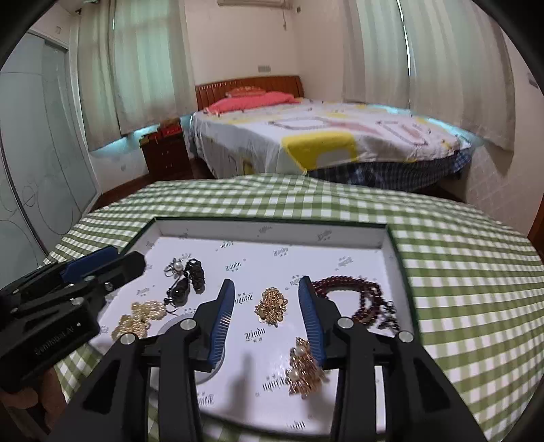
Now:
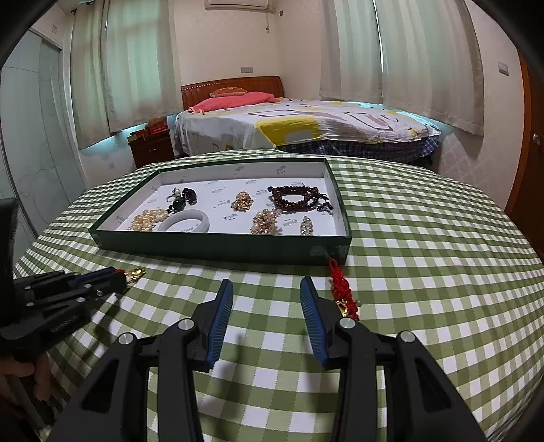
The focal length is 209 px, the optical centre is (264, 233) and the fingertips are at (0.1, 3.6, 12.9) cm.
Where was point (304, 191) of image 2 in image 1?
[360, 286]
